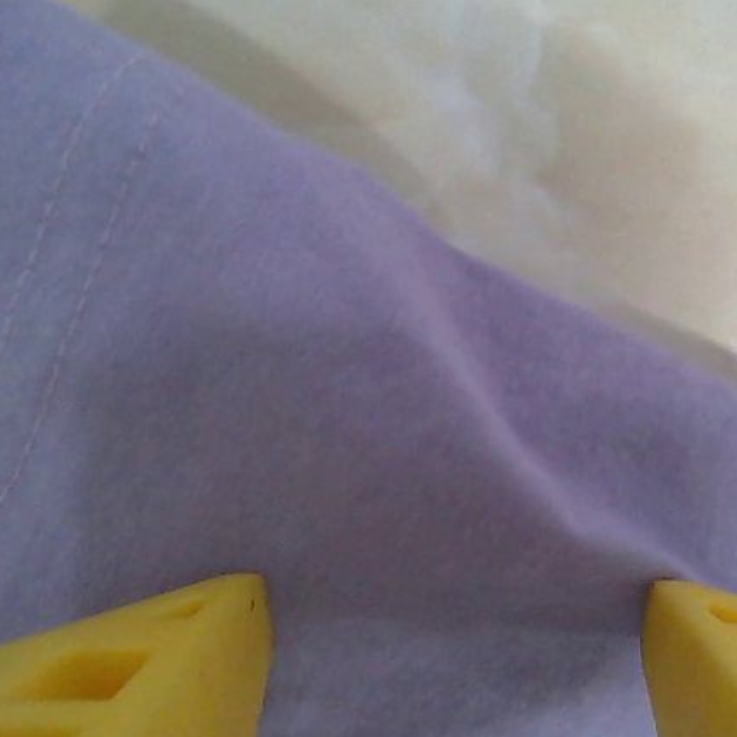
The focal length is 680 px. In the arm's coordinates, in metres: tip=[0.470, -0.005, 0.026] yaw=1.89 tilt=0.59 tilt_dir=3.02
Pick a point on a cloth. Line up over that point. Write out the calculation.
Cloth: pixel (343, 376)
Where the gripper would land: (444, 598)
Gap right in the picture ≈ -0.016 m
Gap up in the picture ≈ 0.033 m
Picture right, in the arm's axes = (cos(yaw), sin(yaw)) = (cos(1.89), sin(1.89)) = (-0.314, 0.949)
Picture up, in the arm's axes = (-sin(yaw), cos(yaw)) = (-0.949, -0.314)
Move = gap right × picture right + gap up × picture up = -0.016 × (-0.314, 0.949) + 0.033 × (-0.949, -0.314) = (-0.026, -0.026) m
New position = tip + move = (0.470, -0.005) + (-0.026, -0.026) = (0.444, -0.031) m
Length of the move = √((-0.026)² + (-0.026)²) = 0.037 m
Lined up before the move (within 0.02 m)? 0.037 ≥ 0.02, so no
